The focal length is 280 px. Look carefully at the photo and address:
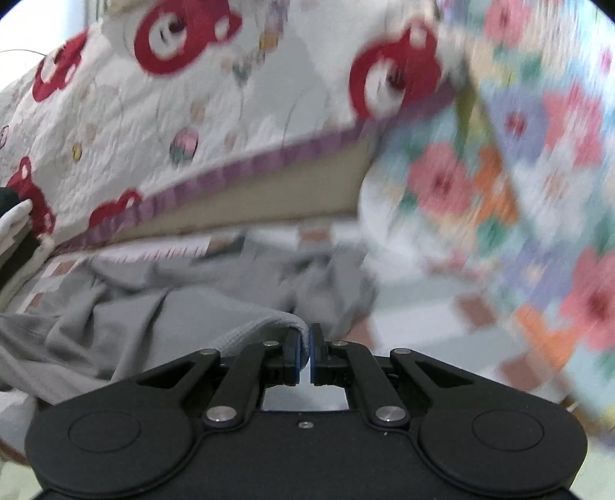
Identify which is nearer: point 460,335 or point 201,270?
point 460,335

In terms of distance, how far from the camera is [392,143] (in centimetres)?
52.6

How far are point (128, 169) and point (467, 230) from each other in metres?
0.738

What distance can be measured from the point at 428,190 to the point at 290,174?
0.980 ft

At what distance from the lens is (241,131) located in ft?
1.678

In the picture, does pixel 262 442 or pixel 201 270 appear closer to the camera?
pixel 262 442

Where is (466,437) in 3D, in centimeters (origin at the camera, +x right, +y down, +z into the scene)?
(3.4, 3.6, 4.4)

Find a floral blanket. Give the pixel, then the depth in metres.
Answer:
[519, 185], 0.391 metres

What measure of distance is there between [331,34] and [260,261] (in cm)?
46.3

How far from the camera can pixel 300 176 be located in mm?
578

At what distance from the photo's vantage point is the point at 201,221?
61.0 centimetres

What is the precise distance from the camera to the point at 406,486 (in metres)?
0.036

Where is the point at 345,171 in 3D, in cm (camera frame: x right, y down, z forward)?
(8.8, -20.3, 58.4)

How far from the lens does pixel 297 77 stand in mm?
464

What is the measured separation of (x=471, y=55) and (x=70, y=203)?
98.4 cm

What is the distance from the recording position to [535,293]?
12.83 inches

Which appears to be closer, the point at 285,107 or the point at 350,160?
the point at 285,107

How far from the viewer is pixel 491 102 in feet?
1.314
